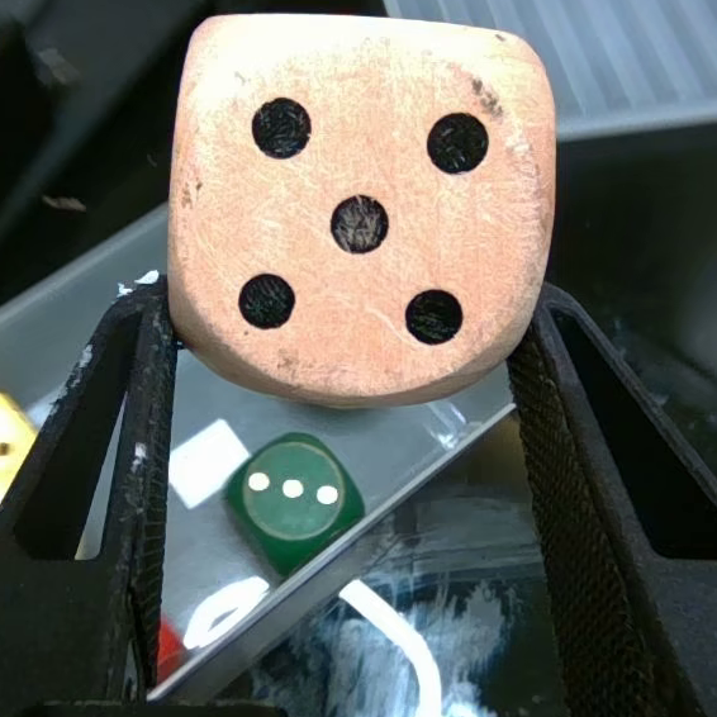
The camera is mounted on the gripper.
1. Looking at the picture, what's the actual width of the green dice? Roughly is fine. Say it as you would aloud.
two inches
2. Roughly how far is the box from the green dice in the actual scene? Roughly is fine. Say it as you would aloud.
six inches
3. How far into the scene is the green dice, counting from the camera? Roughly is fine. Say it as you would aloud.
fourteen inches
